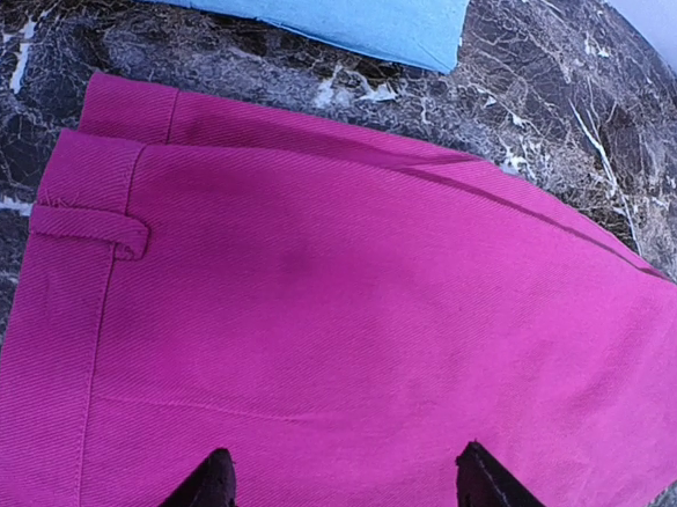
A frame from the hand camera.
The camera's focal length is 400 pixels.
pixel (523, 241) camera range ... 0.197 m.
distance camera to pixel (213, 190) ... 0.143 m.
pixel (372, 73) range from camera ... 0.185 m.
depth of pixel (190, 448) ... 0.142 m.
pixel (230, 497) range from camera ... 0.089 m.
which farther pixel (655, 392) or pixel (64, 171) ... Pixel (655, 392).
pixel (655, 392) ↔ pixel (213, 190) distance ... 0.397 m.
